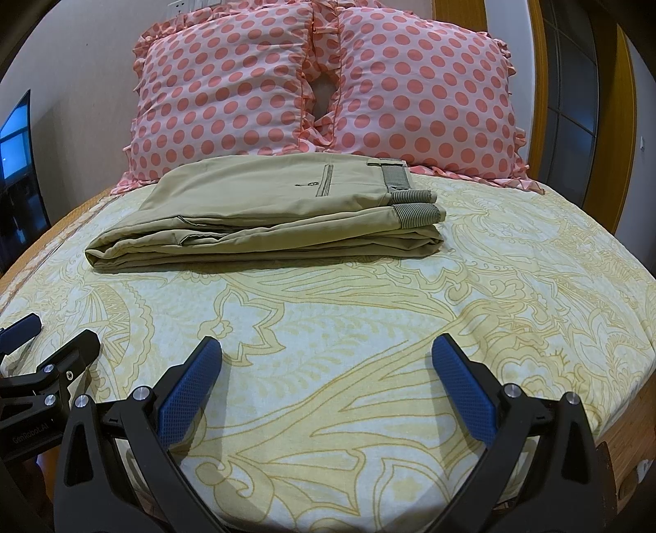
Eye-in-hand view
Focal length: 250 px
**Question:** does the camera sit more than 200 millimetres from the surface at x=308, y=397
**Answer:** No.

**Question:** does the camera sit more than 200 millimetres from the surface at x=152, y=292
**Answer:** No.

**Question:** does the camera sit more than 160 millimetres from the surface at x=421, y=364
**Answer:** No.

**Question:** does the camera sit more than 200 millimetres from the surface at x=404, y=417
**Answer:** No.

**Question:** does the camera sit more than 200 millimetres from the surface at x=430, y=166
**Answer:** Yes.

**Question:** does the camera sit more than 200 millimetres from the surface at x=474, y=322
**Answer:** No.

